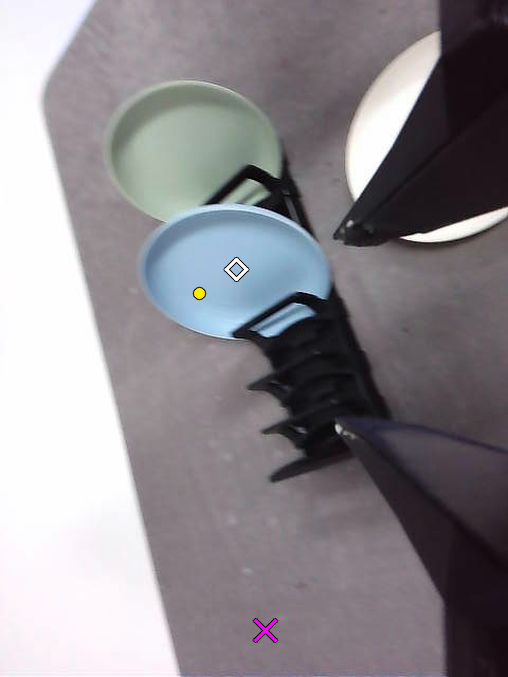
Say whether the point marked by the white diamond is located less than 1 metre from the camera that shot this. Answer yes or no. yes
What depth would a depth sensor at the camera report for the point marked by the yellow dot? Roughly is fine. approximately 0.57 metres
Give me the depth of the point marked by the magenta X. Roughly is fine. approximately 0.61 metres
